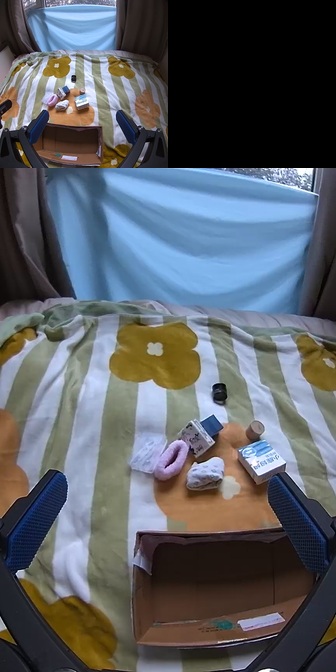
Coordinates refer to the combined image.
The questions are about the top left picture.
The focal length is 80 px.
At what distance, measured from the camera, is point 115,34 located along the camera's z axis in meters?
0.67

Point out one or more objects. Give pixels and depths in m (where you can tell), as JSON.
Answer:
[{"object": "patterned small box", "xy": [61, 93], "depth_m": 0.430}, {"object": "blanket", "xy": [108, 90], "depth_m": 0.458}, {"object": "white-and-blue carton", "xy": [82, 102], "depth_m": 0.390}, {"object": "pink fuzzy sock", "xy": [52, 99], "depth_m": 0.419}, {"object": "tan cylinder", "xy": [82, 90], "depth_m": 0.457}, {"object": "clear plastic bag", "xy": [45, 98]}]

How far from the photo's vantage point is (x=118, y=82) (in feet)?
1.59

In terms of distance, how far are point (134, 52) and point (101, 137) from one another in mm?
910

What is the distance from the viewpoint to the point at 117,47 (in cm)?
76.8

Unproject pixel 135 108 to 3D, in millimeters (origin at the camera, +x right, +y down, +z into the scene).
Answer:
(295, 136, 373)

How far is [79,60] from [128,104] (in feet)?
1.56

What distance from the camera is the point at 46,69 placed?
1.918 ft

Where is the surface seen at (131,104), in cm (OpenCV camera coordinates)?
(27.4, 11.6, 38.5)

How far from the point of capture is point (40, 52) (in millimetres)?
695

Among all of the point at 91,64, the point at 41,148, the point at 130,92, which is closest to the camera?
the point at 41,148

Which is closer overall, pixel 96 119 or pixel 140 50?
pixel 96 119

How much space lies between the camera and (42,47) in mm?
812

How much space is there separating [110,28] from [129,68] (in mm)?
487

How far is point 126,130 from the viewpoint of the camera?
0.07 metres

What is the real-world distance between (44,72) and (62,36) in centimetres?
48.3

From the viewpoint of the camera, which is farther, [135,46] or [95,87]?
[135,46]

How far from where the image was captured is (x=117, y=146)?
268 mm
